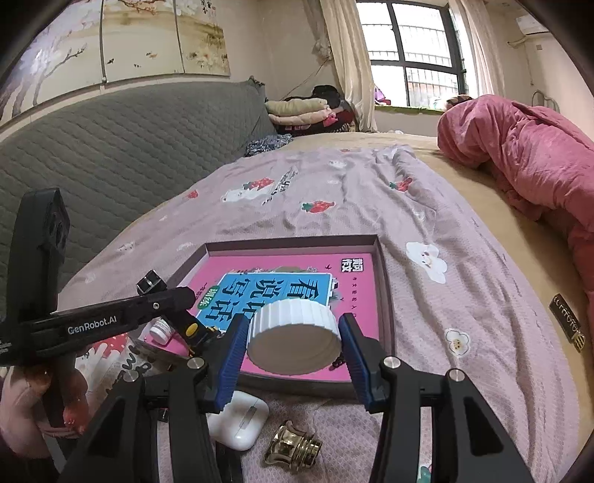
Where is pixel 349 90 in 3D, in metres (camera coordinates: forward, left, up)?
(1.951, -0.598, 1.875)

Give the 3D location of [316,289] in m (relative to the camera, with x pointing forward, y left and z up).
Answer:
(0.291, -0.028, -0.038)

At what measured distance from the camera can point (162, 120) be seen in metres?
0.736

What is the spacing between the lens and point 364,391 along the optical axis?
2.72 inches

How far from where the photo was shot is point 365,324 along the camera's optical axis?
0.745 feet

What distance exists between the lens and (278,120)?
163.8 centimetres

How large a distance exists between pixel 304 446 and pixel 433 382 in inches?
4.62

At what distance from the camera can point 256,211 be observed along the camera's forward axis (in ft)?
1.716

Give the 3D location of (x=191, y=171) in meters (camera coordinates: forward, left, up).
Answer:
(0.933, 0.484, 0.413)

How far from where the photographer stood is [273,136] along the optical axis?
59.40 inches

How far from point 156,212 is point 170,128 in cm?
46.1

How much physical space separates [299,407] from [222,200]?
59.7 centimetres

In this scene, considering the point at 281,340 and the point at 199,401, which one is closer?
the point at 199,401

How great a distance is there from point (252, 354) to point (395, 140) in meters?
1.399

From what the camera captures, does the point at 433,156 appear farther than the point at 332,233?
Yes

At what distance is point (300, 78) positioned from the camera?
205.6 cm

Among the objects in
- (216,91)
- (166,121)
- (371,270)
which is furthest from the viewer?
(216,91)

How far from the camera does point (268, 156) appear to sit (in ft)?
3.191

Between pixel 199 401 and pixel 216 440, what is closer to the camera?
pixel 199 401

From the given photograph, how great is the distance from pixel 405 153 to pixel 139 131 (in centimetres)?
99.2

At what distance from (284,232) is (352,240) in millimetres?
148

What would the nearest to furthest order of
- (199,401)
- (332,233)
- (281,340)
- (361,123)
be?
1. (199,401)
2. (281,340)
3. (332,233)
4. (361,123)

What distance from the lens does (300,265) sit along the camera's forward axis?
341 millimetres
